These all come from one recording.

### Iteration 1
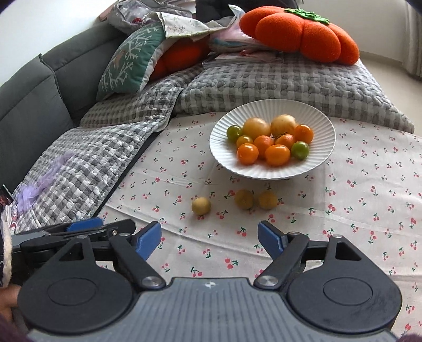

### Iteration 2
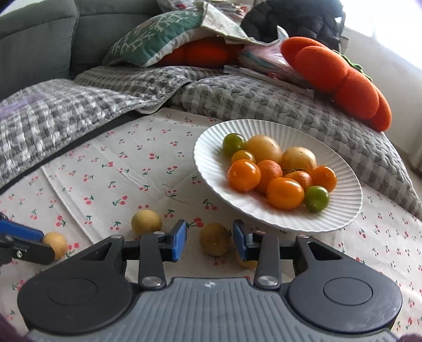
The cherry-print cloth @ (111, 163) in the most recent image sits 10 in from the camera.
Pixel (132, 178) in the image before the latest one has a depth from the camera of 16 in.
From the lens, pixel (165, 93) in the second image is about 15 in away.
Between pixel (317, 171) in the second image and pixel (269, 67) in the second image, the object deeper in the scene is pixel (269, 67) in the second image.
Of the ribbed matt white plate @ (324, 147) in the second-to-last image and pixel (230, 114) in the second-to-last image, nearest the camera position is the ribbed matt white plate @ (324, 147) in the second-to-last image.
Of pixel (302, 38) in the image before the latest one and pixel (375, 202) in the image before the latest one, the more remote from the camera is pixel (302, 38) in the image before the latest one.
